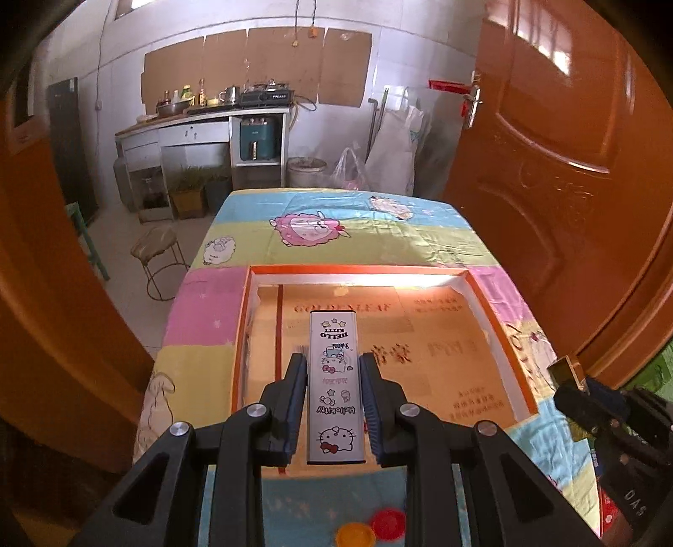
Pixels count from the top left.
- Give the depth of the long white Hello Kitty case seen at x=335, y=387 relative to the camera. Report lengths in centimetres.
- 11 centimetres from the camera.
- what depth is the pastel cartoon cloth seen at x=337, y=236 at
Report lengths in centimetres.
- Roughly 42 centimetres from the viewpoint.
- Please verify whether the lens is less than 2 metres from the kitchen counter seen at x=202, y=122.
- Yes
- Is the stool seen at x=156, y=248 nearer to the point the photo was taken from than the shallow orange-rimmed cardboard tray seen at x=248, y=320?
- No
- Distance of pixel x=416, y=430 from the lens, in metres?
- I'd estimate 0.07 metres.
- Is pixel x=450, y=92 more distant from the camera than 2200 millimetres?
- No
